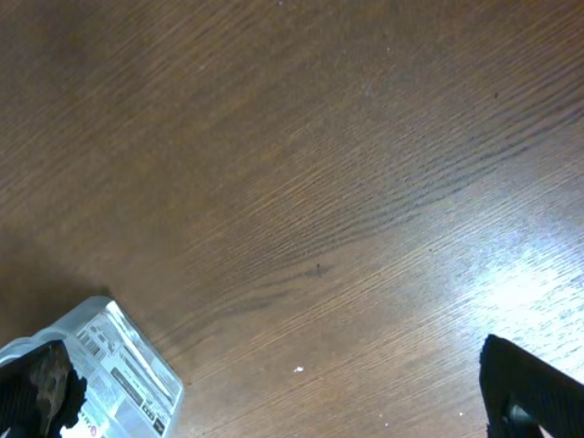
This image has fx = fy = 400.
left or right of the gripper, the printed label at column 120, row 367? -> left
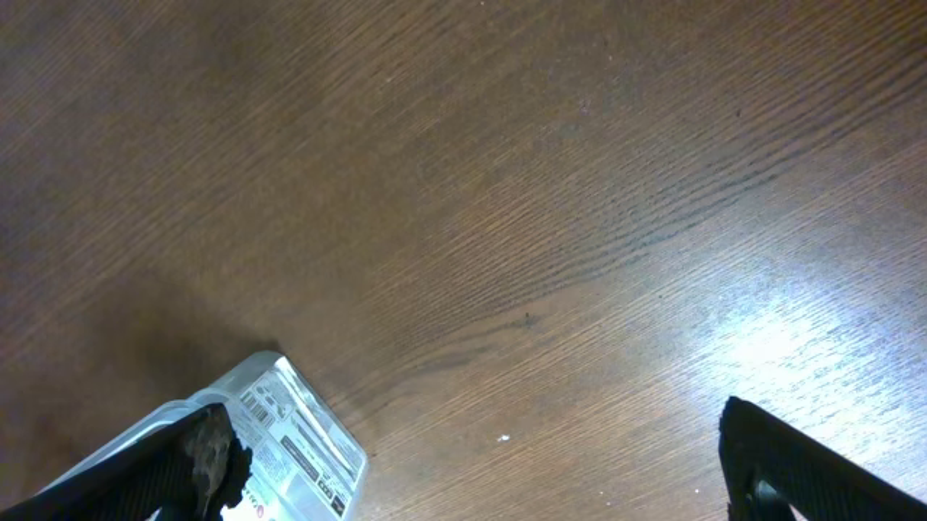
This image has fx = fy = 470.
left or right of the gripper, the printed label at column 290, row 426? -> left
